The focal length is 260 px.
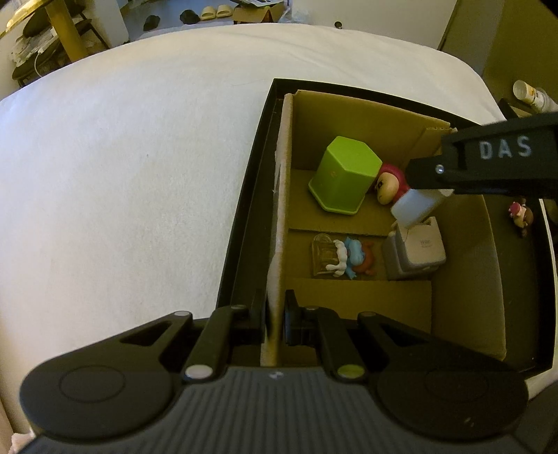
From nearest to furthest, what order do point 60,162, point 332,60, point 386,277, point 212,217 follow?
point 386,277, point 212,217, point 60,162, point 332,60

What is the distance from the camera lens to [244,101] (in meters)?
0.298

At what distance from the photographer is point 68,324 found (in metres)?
0.194

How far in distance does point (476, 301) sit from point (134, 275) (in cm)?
28.2

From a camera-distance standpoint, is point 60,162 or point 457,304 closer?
point 457,304

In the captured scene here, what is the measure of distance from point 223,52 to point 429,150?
35.1 cm

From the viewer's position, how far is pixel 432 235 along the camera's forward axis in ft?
0.589

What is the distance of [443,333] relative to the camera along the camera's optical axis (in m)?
0.168

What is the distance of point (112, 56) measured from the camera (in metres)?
0.377

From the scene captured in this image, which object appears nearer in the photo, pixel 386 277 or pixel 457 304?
pixel 457 304

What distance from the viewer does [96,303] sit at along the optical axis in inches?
8.04

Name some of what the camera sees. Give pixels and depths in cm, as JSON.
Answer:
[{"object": "white block", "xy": [417, 250], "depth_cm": 17.5}, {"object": "cardboard box", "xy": [464, 279], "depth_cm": 15.4}, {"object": "green hexagonal cup", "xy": [344, 175], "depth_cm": 18.4}, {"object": "pink doll", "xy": [389, 182], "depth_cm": 20.8}, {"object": "white charger", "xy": [415, 206], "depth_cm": 14.6}]

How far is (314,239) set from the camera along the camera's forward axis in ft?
0.676

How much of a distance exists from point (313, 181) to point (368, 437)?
200 millimetres

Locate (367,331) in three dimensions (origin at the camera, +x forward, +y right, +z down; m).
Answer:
(0.079, 0.030, 0.032)

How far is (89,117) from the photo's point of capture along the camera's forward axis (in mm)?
305

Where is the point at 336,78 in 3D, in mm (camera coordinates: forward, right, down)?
(322, 87, -225)

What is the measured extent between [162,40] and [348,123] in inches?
18.08
